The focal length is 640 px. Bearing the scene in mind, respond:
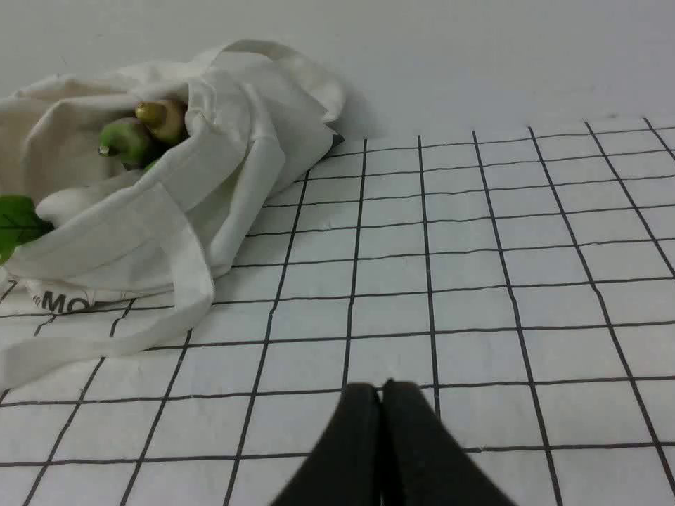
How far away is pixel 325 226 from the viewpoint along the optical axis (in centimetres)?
44.3

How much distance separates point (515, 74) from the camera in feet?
1.779

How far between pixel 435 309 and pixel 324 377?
0.078 m

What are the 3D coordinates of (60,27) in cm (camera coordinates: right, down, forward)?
(-22.6, -18.5, 52.8)

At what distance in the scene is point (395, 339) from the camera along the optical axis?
341mm

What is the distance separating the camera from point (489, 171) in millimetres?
486

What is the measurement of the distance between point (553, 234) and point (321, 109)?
0.727 feet

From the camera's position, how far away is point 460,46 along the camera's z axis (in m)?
0.528

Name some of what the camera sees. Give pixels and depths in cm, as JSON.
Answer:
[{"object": "bag", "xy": [128, 218], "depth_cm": 36.4}]

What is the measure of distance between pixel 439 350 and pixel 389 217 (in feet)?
0.461

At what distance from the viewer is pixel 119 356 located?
1.162 ft

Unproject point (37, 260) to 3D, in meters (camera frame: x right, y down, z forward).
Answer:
(-0.167, 0.004, 0.359)

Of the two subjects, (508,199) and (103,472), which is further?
(508,199)

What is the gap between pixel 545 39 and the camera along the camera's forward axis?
522mm

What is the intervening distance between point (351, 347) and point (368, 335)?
12 mm

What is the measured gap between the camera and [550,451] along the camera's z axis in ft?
0.877

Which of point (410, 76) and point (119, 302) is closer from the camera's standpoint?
point (119, 302)

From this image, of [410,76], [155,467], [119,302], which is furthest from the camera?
[410,76]
